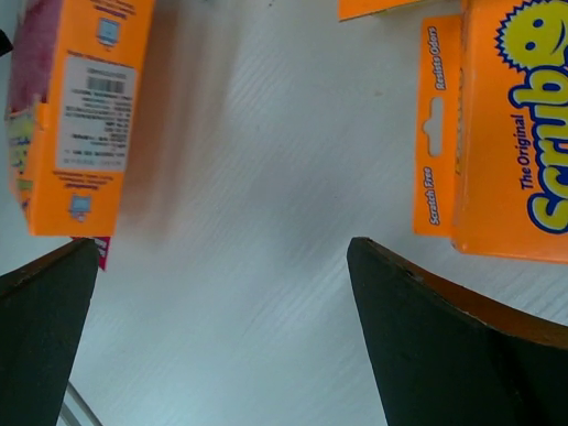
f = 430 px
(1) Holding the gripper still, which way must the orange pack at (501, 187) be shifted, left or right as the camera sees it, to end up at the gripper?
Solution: Left
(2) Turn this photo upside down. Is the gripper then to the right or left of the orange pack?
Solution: Right
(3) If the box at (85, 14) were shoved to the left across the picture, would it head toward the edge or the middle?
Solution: The edge
